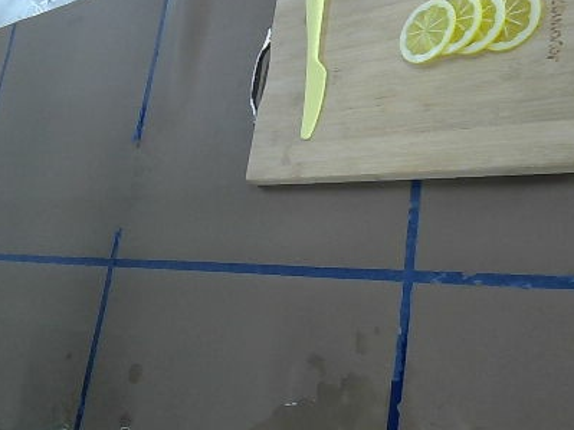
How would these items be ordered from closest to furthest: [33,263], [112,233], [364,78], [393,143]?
[393,143] → [364,78] → [112,233] → [33,263]

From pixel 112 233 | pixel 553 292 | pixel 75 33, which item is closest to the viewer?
pixel 553 292

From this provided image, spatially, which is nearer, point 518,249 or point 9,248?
point 518,249

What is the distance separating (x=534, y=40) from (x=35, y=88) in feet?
2.577

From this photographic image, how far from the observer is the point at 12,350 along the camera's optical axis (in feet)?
2.916

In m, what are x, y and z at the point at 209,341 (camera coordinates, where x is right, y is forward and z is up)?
(-0.077, 0.670, -0.126)

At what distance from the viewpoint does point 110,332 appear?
771 millimetres

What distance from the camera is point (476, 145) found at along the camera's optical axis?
520 millimetres

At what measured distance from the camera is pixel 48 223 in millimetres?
913

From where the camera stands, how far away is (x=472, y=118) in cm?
52.8

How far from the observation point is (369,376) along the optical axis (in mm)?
548

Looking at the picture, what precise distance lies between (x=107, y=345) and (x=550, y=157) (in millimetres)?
527

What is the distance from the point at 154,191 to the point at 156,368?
205 millimetres

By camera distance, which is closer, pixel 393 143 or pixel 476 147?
pixel 476 147

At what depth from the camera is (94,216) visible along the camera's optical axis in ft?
2.788

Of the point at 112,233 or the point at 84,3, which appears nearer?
the point at 112,233

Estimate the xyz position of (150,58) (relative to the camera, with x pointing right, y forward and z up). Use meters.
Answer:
(-0.176, 0.862, 0.203)

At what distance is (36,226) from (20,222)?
1.71 inches

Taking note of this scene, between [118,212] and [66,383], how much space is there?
20.9cm

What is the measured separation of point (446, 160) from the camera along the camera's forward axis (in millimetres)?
534

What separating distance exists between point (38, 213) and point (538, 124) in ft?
2.287

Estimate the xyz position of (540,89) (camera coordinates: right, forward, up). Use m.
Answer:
(0.193, 0.497, 0.095)

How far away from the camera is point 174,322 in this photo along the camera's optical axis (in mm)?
708
